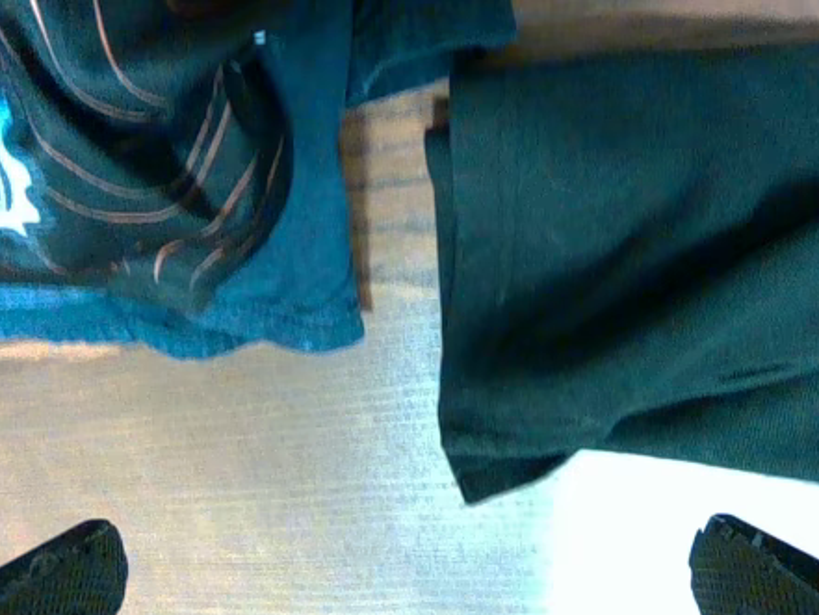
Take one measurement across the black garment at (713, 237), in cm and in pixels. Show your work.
Physical size ≈ 12.9 cm
Edges: (713, 52), (713, 463)
Size in pixels = 463 - 52 = 411 px
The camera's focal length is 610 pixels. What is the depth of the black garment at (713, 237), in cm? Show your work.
Distance from the camera = focal length * physical size / size in pixels = 610 * 12.9 / 411 = 19.1 cm
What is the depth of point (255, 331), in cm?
20.4
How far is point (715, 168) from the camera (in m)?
0.177
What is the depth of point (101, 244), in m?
0.153
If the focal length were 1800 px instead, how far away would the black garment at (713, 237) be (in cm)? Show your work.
Distance from the camera = focal length * physical size / size in pixels = 1800 * 12.9 / 411 = 56.5 cm
